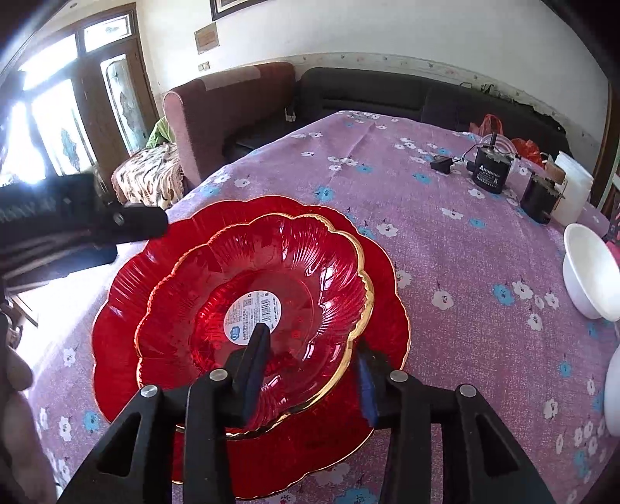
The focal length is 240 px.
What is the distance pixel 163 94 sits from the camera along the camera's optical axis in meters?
1.97

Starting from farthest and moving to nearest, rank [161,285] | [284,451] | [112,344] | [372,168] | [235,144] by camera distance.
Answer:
[235,144], [372,168], [161,285], [112,344], [284,451]

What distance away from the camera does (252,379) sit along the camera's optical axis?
78mm

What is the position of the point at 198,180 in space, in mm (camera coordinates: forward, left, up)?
(1196, 616, 494)

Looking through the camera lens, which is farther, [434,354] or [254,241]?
[254,241]

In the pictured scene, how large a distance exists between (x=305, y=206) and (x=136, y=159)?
2.52 metres

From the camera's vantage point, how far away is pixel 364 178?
0.29 m

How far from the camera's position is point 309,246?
0.564 ft

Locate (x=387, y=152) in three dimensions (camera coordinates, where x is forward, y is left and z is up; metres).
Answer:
(0.346, -0.135, 0.191)

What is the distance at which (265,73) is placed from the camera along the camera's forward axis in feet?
3.70

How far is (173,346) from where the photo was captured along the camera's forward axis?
143mm

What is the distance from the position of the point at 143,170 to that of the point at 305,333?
2.03 metres

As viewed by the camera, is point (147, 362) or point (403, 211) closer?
point (147, 362)

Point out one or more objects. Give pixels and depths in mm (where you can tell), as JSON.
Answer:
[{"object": "small red plate", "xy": [271, 283], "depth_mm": 178}, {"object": "white bowl", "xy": [591, 267]}]

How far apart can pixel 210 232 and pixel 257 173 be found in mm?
149

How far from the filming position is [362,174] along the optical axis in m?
0.29

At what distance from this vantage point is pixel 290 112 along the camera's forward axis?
132.5 centimetres

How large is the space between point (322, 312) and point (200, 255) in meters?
0.11
